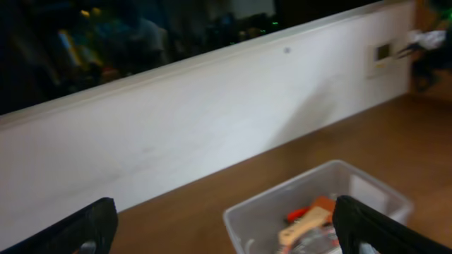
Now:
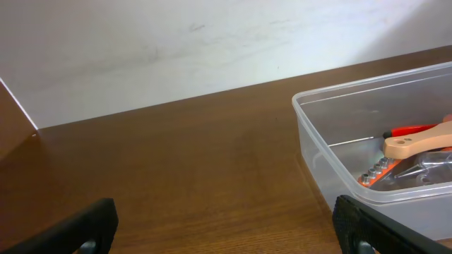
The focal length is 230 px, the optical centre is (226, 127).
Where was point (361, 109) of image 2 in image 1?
[268, 208]
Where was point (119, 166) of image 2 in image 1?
out of view
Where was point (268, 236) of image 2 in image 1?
out of view
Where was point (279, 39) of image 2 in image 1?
[212, 144]
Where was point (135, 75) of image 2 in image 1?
[101, 191]
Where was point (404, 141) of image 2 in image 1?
[289, 233]
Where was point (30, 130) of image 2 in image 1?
out of view
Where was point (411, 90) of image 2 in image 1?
[293, 191]
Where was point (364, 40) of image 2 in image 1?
[271, 134]
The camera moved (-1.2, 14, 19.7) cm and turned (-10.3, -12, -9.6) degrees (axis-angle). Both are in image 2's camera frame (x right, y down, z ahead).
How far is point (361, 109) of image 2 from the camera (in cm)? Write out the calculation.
Match in image 1: (268, 208)
Lens distortion: small
Corrected for the turn = (268, 208) rotated by (10.3, 12, 9.6) degrees = (306, 177)
Parallax in y = 177 - 109 = 68 px
Pixels from centre = 177 - 127 = 50 px
Depth = (focal length × move down - pixels from centre × move ahead) / parallax = (230 × 14 - 50 × 19.7) / 68 = (3220 - 985) / 68 = 2235 / 68 = 32.9 cm
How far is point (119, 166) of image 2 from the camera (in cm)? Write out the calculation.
Match in image 1: out of view, so can't triangulate
Estimated depth ≈ 42.4 cm
